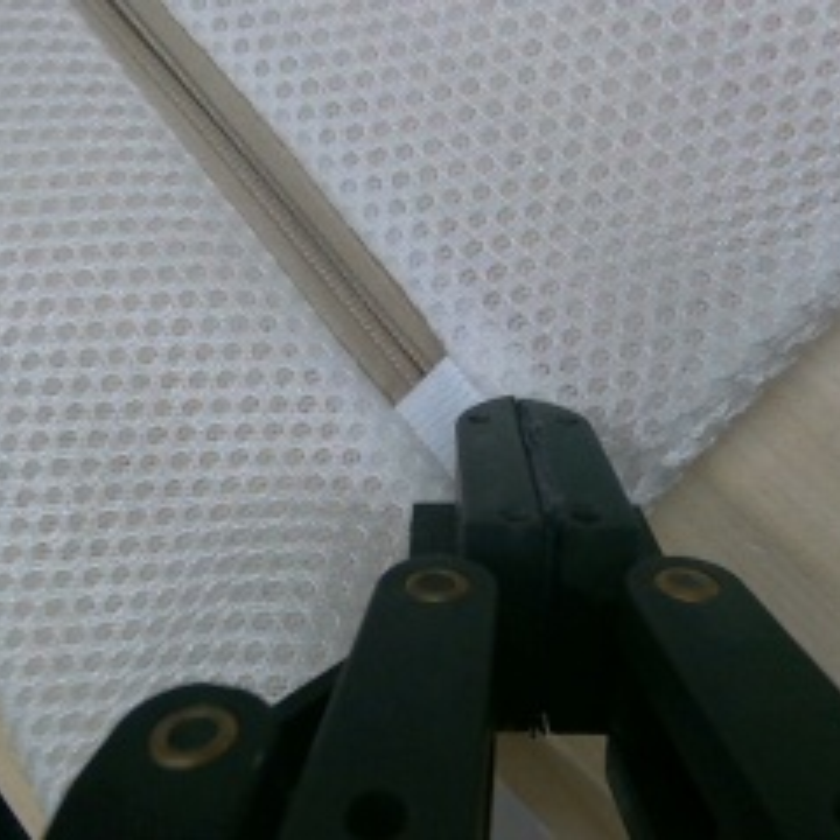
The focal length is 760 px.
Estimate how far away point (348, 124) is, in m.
0.12
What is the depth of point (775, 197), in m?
0.11
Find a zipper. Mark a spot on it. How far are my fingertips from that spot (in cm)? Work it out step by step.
Where the fingertips would meet: pixel (510, 463), depth ≈ 11.2 cm
Zipper: pixel (351, 288), depth ≈ 11.8 cm
Forward = object depth - fingertip depth = 11.8 - 11.2 = 0.6 cm
Right of the fingertips ≈ -2.4 cm
Down from the fingertips ≈ -2.7 cm
Distance = sqrt(forward^2 + right^2 + down^2) = sqrt(0.6^2 + (-2.4)^2 + (-2.7)^2) = 3.7 cm
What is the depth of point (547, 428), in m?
0.09
